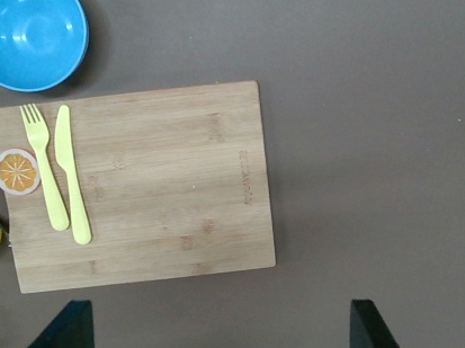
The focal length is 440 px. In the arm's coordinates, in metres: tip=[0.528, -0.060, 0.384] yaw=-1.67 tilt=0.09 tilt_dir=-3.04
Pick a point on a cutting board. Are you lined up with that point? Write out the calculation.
Cutting board: pixel (172, 161)
Going straight down, the gripper lands at: (236, 142)
Gap right in the image ≈ -0.078 m
Gap up in the image ≈ -0.021 m
Image right, in the arm's axes = (cos(yaw), sin(yaw)) = (cos(-1.67), sin(-1.67)) = (-0.099, -0.995)
Image up, in the arm's axes = (-sin(yaw), cos(yaw)) = (0.995, -0.099)
Move = gap right × image right + gap up × image up = -0.078 × (-0.099, -0.995) + (-0.021) × (0.995, -0.099) = (-0.013, 0.080) m
Target = tip + move = (0.528, -0.060) + (-0.013, 0.080) = (0.515, 0.020) m
Distance to move = √((-0.013)² + 0.080²) = 0.081 m
Lined up (within 0.02 m)? 0.081 ≥ 0.02, so no
